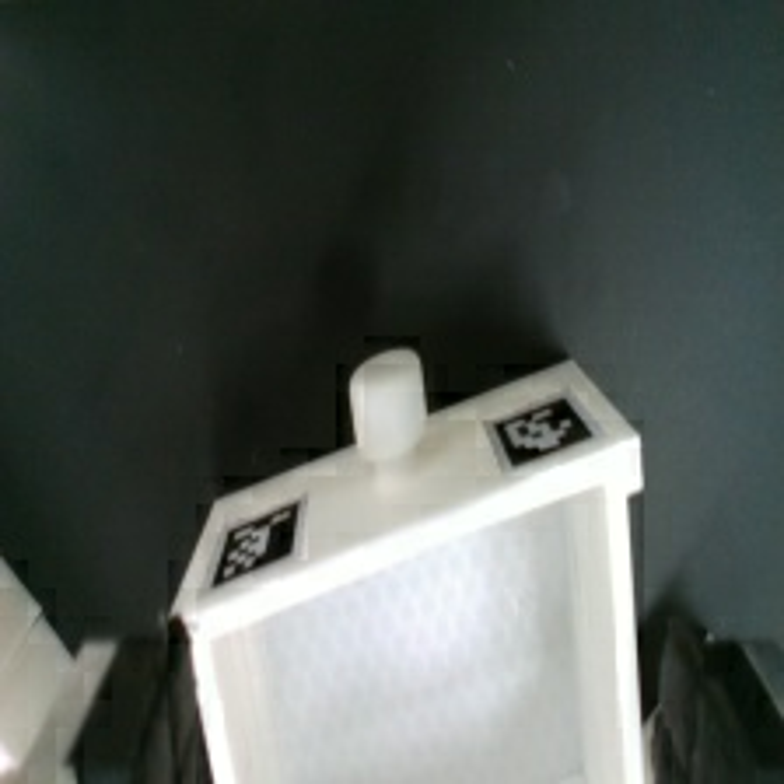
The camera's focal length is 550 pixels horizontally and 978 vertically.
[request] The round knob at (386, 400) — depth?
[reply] 5.3 in
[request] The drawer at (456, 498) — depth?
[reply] 5.2 in
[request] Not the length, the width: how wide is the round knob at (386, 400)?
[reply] 0.7 in
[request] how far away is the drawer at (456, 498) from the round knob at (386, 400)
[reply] 0.9 in
